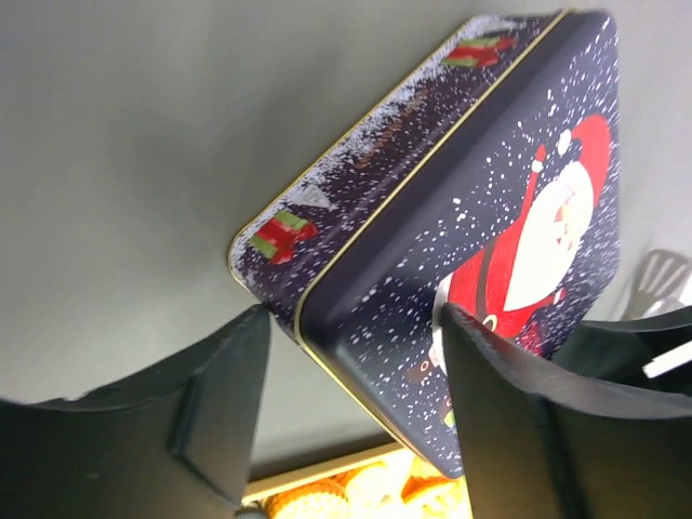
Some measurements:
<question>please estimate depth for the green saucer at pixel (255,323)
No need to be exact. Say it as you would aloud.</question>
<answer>Green saucer not found.</answer>
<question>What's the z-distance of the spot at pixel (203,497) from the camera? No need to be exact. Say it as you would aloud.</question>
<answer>Nine centimetres.</answer>
